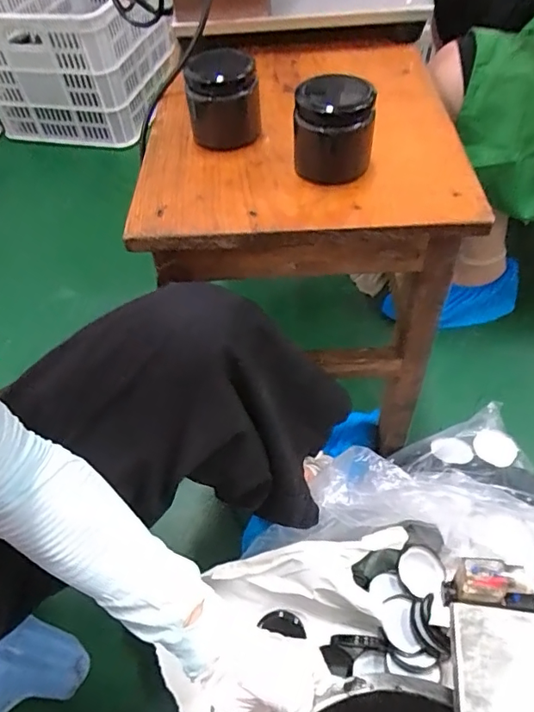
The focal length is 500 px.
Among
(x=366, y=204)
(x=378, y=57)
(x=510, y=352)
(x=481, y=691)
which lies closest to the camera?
(x=481, y=691)

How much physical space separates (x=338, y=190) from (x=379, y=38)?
0.29 metres

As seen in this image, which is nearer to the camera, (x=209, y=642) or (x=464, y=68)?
(x=209, y=642)

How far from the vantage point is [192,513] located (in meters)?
0.75

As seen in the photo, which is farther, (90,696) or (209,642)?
(90,696)

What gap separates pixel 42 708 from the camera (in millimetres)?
619

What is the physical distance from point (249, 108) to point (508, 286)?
0.63 metres

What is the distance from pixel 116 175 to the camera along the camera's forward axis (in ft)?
4.45

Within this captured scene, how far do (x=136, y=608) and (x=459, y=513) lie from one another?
0.43 meters

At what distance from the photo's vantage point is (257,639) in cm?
38.6

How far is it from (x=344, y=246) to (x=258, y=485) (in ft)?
0.77

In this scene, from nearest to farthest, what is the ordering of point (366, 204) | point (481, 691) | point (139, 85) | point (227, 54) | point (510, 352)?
point (481, 691) → point (366, 204) → point (227, 54) → point (510, 352) → point (139, 85)

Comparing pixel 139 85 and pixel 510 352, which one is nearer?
pixel 510 352

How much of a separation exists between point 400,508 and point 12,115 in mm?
1424

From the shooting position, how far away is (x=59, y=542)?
35.7 cm

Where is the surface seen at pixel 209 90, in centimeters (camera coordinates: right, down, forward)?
(-5.1, -23.4, 44.5)

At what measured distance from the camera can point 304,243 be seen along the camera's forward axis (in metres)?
0.42

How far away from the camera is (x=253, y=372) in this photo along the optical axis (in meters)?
0.39

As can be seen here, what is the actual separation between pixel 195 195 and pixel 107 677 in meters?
0.59

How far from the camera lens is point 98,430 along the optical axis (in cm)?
39.2

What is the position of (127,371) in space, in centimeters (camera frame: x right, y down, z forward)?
(-10.7, 1.2, 38.6)

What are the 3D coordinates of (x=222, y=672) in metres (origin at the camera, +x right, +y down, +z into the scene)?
(-0.032, 0.228, 0.363)

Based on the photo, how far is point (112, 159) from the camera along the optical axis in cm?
135.2
